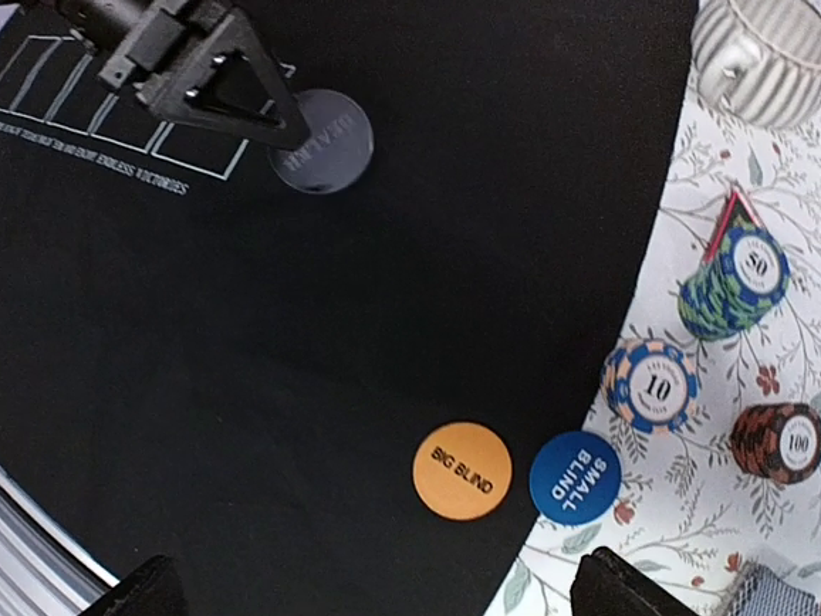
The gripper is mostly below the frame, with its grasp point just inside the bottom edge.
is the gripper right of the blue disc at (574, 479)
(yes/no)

no

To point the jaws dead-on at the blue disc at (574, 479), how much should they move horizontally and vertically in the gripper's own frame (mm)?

Move the gripper 99 millimeters right and 70 millimeters down.

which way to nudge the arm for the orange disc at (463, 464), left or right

Pretty sure it's right.

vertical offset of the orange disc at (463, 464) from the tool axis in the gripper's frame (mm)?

Move 68 millimeters down.

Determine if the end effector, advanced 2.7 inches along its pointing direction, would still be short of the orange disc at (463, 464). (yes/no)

yes

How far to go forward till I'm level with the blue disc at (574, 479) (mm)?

I'd say 106 millimeters.

